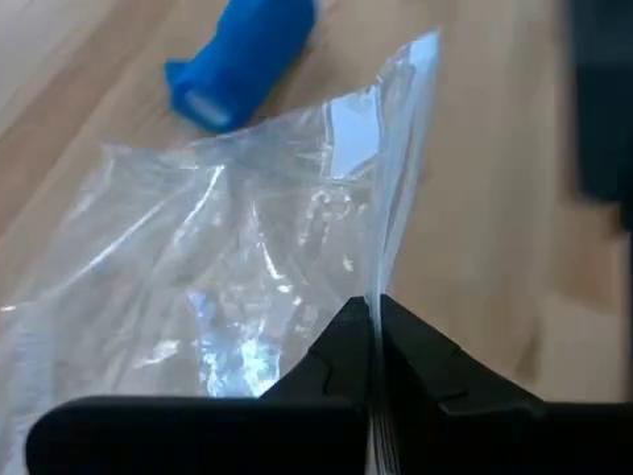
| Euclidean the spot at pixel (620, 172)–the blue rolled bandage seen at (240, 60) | 17.7 cm. |
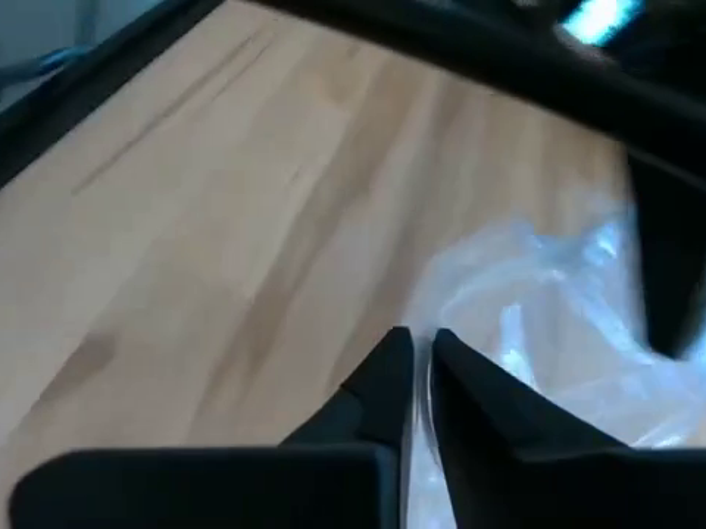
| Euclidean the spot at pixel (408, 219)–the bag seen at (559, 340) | 12.3 cm. |
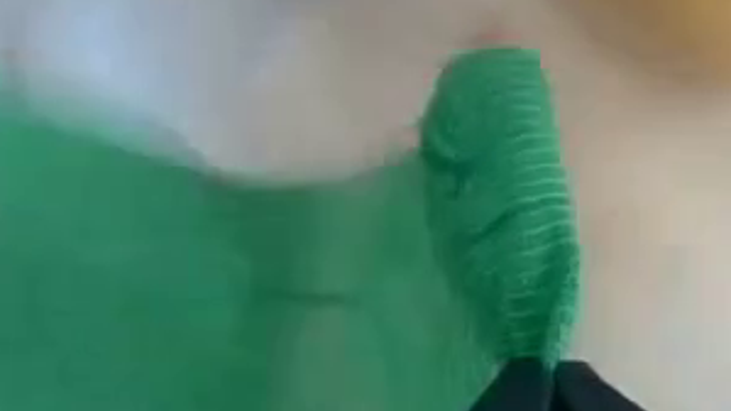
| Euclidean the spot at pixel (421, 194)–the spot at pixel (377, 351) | 3.5 cm. |
